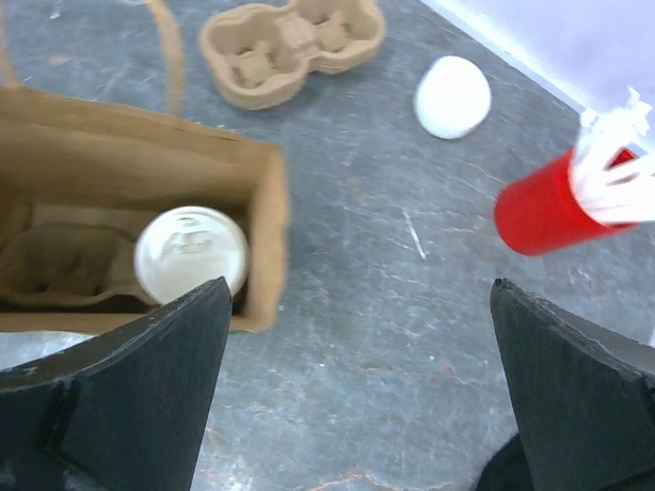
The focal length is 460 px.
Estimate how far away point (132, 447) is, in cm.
8.6
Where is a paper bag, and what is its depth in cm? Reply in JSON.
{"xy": [35, 159], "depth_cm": 32.8}
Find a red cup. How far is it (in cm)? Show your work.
Pixel: (544, 223)
Opposite edges: (534, 171), (575, 242)
Size in pixels = sqrt((575 - 534)**2 + (242 - 171)**2) = 82 px
Actual size ~ 9.6 cm
Depth = focal length * actual size / size in pixels = 460 * 9.6 / 82 = 53.9 cm
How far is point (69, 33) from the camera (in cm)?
53.0
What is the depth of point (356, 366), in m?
0.533
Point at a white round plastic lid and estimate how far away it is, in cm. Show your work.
Pixel: (452, 98)
Opposite edges: (427, 131), (477, 67)
Size in pixels = sqrt((477 - 427)**2 + (131 - 67)**2) = 81 px
Actual size ~ 10.2 cm
Depth = focal length * actual size / size in pixels = 460 * 10.2 / 81 = 57.9 cm
